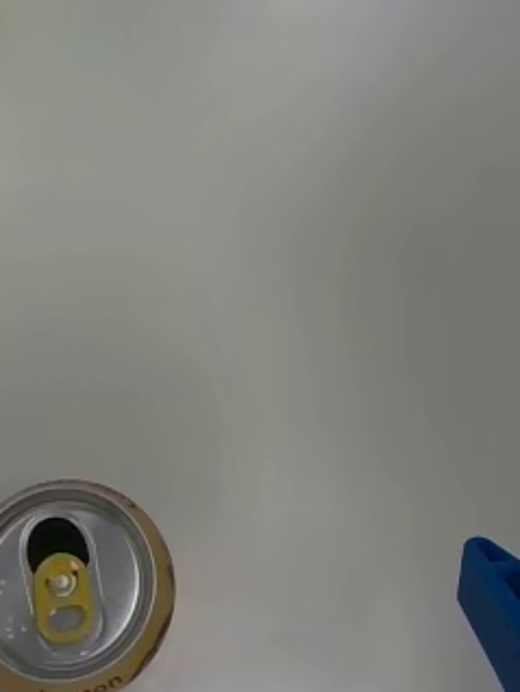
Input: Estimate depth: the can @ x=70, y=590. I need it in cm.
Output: 24.2
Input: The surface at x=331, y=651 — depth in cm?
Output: 36.5
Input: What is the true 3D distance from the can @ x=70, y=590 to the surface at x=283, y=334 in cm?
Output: 20.3
